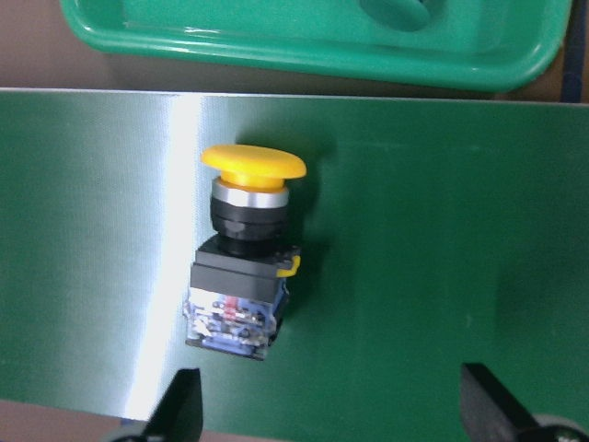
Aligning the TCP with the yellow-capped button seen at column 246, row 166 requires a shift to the left.
